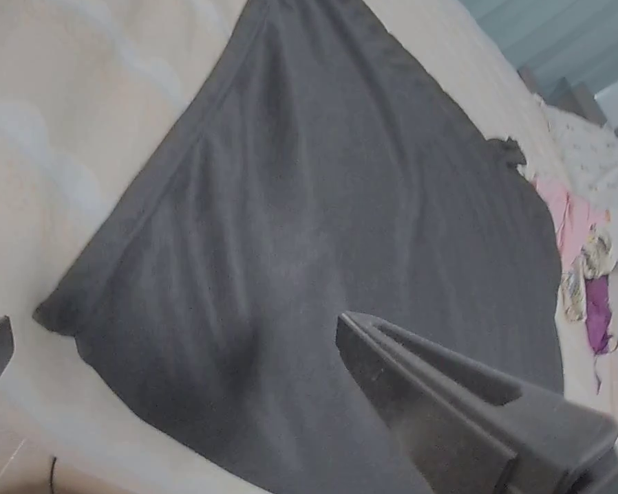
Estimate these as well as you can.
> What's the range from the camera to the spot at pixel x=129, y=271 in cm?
12.2 centimetres
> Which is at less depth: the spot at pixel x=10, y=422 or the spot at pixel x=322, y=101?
the spot at pixel x=10, y=422
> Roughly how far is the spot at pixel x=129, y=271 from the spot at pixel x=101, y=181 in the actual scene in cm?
3.7 centimetres
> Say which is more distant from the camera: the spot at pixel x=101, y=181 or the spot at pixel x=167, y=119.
the spot at pixel x=167, y=119
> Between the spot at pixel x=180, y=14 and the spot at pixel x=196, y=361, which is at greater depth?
the spot at pixel x=180, y=14
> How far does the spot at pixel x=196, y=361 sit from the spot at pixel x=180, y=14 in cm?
19.0 centimetres
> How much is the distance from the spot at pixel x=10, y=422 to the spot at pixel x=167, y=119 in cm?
14.3 centimetres
